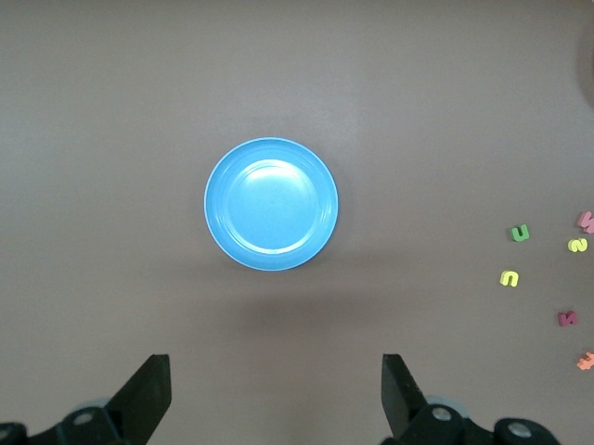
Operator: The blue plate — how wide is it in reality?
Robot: Approx. 196 millimeters
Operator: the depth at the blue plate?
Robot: Approx. 547 millimeters
